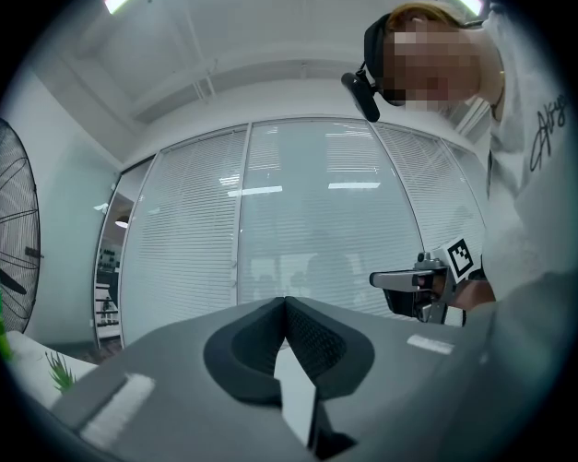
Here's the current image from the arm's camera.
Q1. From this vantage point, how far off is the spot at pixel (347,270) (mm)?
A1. Depth: 662 mm.

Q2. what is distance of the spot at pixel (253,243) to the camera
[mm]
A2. Estimated at 734 mm.

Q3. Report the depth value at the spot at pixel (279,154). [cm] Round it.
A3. That's 93 cm.

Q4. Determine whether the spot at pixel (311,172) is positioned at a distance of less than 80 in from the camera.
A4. yes

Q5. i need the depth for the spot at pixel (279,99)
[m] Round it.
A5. It's roughly 1.23 m from the lens.

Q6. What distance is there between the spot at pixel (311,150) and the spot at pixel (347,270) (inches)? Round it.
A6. Close to 33 in.

